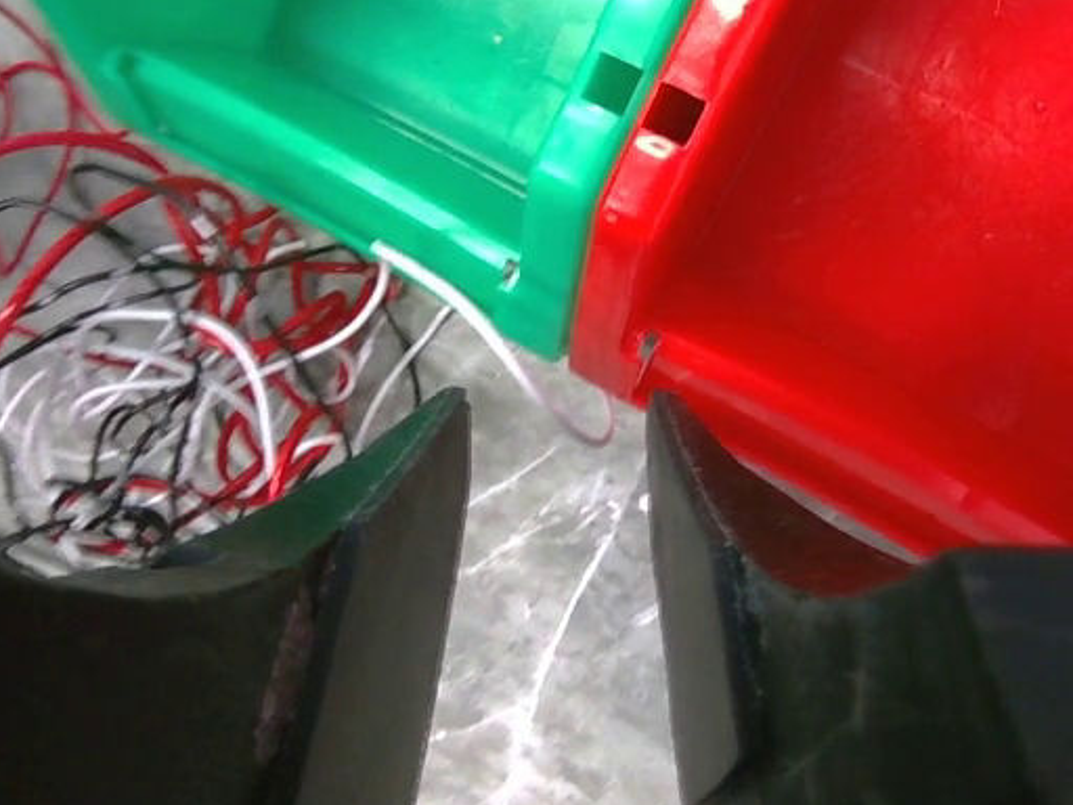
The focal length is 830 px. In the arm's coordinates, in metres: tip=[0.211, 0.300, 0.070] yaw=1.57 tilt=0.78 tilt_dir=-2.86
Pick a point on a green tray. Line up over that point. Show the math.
Green tray: pixel (395, 17)
Where the gripper would land: (582, 390)
Offset right in the picture ≈ -0.056 m
Offset up in the picture ≈ 0.082 m
Picture right, in the arm's axes = (cos(yaw), sin(yaw)) = (cos(1.57), sin(1.57)) = (0.001, 1.000)
Picture up, in the arm's axes = (-sin(yaw), cos(yaw)) = (-1.000, 0.001)
Move = offset right × picture right + offset up × picture up = -0.056 × (0.001, 1.000) + 0.082 × (-1.000, 0.001) = (-0.082, -0.056) m
Target = tip + move = (0.211, 0.300) + (-0.082, -0.056) = (0.129, 0.244) m
Distance to move = √((-0.082)² + (-0.056)²) = 0.099 m
Already lined up (within 0.02 m)? 0.099 ≥ 0.02, so no
